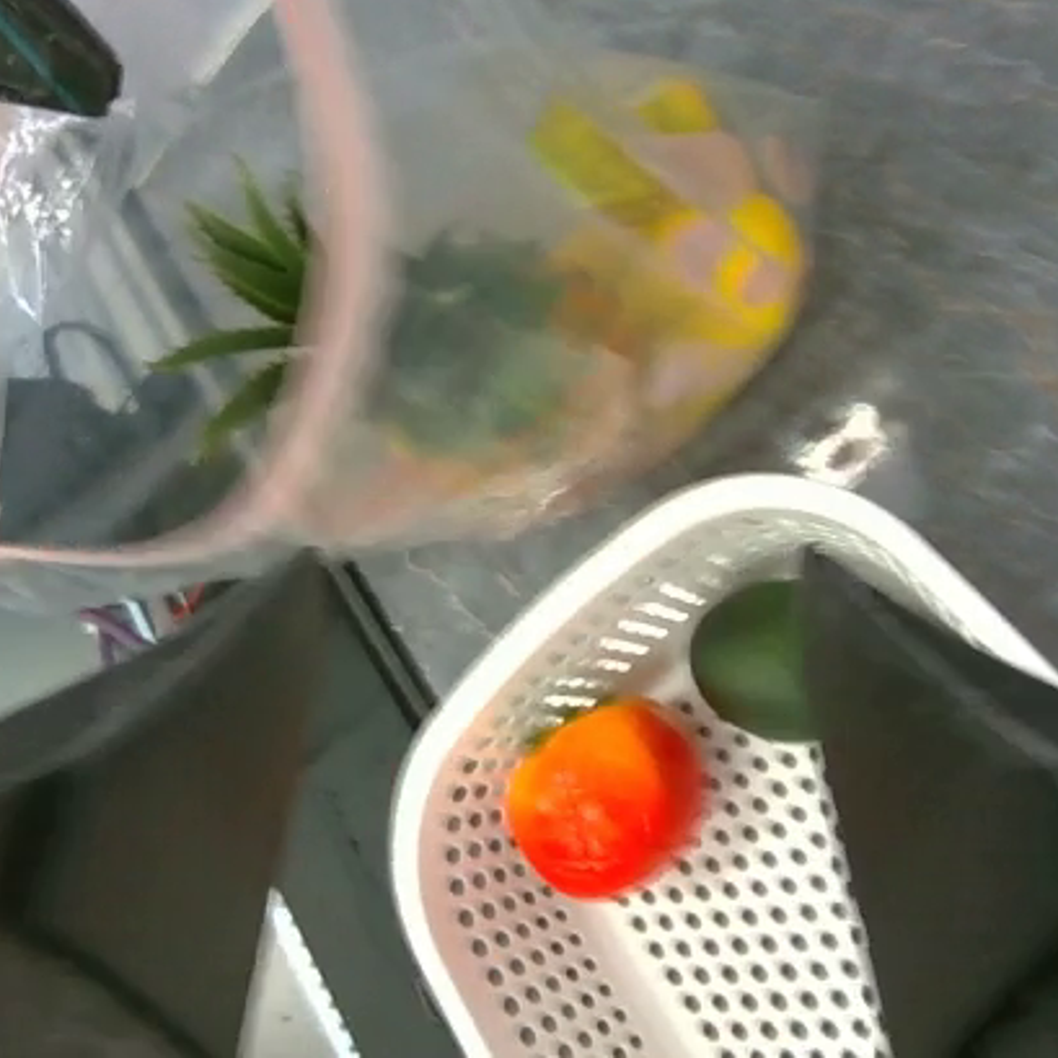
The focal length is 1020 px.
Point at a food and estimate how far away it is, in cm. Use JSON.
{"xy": [609, 792], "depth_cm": 36.1}
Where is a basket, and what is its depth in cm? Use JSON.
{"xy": [735, 955], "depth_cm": 40.0}
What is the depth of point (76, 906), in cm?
7.5
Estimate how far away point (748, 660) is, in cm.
36.3
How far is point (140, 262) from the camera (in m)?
0.641
